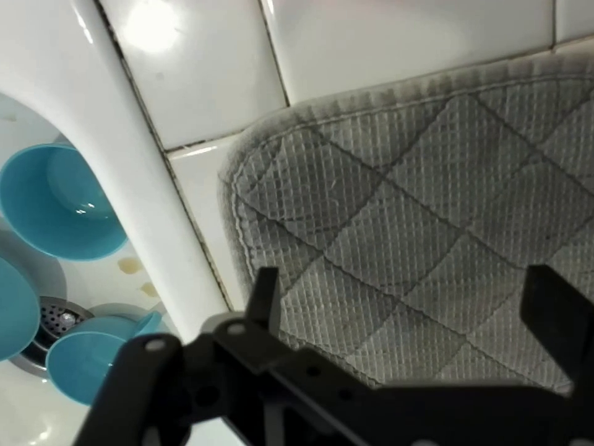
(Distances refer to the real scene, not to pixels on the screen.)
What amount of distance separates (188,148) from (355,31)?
0.08m

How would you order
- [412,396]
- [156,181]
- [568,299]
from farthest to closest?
[156,181] > [568,299] > [412,396]

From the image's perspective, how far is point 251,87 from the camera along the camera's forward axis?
18.4cm

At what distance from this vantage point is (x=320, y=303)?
22.1 centimetres

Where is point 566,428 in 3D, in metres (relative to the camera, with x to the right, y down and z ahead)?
(0.044, 0.033, 0.071)

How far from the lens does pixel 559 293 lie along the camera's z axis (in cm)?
13.3

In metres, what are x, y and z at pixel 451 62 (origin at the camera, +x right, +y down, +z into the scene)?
(0.063, -0.065, 0.182)

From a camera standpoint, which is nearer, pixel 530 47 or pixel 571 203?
pixel 530 47

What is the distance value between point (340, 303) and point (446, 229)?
2.45 inches

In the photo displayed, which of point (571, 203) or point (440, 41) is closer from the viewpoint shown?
point (440, 41)

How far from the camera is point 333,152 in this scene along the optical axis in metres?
0.19

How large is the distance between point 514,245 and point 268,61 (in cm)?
13.9

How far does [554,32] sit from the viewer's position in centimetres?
17.8

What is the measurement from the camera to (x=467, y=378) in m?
0.25

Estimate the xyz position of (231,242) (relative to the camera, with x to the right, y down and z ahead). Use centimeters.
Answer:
(-2.9, 0.9, 20.3)

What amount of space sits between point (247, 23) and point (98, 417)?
0.466 ft

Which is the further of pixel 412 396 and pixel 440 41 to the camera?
pixel 440 41

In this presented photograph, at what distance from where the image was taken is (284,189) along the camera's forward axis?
191 mm

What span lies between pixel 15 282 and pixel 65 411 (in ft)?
0.63

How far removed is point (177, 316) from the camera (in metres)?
0.23

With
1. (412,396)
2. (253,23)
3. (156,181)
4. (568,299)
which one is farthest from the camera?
(156,181)

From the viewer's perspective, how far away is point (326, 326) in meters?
0.23

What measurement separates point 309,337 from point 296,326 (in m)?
0.01
